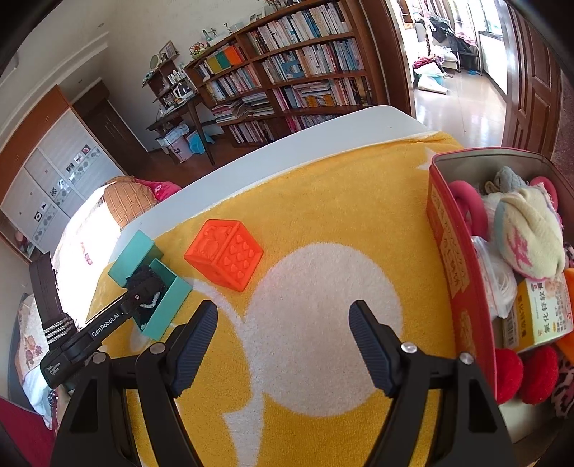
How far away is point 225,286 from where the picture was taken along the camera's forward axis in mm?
227

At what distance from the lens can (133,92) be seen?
93.98 inches

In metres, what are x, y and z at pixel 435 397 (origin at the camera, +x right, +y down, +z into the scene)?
(0.104, 0.103, 0.094)

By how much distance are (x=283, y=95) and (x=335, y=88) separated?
17.35 inches

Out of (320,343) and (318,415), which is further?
(320,343)

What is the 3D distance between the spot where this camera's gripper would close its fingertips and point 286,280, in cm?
7.8

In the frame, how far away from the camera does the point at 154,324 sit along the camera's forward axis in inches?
8.36

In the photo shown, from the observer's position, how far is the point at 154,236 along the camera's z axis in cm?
40.1

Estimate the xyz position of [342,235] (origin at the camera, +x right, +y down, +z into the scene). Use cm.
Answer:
(5.9, -1.0, 21.2)

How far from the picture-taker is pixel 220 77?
1464mm

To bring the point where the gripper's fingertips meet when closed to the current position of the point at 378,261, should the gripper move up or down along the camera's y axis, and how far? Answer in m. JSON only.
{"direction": "up", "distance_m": 0.023}

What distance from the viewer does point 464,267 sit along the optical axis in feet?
0.34

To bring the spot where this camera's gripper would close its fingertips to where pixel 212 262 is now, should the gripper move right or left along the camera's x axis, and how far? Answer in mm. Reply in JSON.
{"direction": "left", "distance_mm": 64}

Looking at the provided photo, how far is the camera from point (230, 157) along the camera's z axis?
6.797ft

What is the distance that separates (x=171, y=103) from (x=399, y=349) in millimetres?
2843

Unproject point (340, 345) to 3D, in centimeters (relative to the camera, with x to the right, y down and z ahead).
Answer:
(4.4, 7.6, 15.0)

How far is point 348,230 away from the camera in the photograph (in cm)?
21.2

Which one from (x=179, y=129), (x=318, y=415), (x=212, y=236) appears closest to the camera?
(x=318, y=415)

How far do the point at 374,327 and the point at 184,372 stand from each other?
80mm

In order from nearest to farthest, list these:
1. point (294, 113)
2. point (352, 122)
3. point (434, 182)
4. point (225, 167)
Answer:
point (434, 182)
point (352, 122)
point (225, 167)
point (294, 113)

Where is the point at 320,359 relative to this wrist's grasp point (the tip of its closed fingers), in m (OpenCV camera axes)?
(0.028, 0.050, 0.020)

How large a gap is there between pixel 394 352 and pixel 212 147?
2862 mm

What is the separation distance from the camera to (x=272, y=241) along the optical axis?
0.25m

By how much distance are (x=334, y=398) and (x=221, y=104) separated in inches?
87.31

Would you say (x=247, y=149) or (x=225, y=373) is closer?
(x=225, y=373)

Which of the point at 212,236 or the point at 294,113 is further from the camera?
the point at 294,113

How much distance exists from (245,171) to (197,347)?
1.181ft
